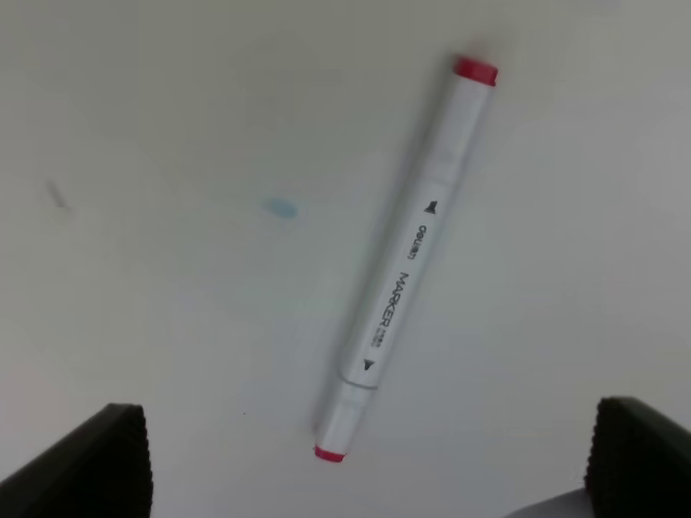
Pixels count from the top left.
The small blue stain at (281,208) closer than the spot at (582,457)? No.
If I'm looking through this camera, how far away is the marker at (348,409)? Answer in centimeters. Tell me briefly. The camera is 24.5 cm from the marker at (348,409).
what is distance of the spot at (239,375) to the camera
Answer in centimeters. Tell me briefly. Around 24.6 cm.
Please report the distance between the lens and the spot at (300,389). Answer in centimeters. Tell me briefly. About 25.0 cm.
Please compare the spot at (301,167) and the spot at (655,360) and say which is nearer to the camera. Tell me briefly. It looks like the spot at (301,167) is nearer.
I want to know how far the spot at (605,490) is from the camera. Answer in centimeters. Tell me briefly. The spot at (605,490) sits about 10.8 cm away.
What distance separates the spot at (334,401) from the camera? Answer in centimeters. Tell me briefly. 24.9 cm, roughly.
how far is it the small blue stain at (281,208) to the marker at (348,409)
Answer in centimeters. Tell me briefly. It's about 8.0 cm.
